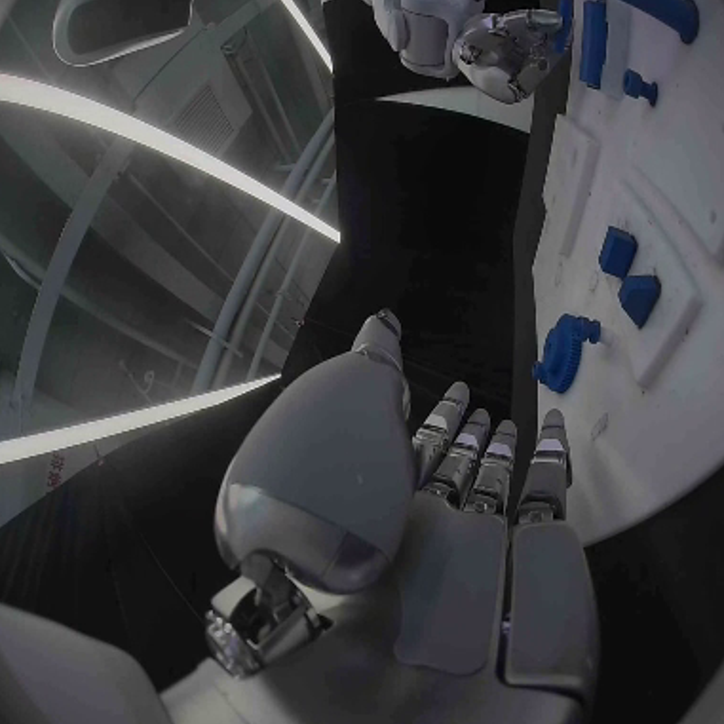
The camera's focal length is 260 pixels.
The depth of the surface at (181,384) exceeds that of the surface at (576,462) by 1.77 metres.
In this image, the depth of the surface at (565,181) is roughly 0.19 metres.
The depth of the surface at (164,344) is 1.75 metres.
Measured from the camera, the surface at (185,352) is 1.90 metres away.
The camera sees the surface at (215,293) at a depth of 2.01 metres.
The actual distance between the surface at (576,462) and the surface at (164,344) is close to 2.40 metres.
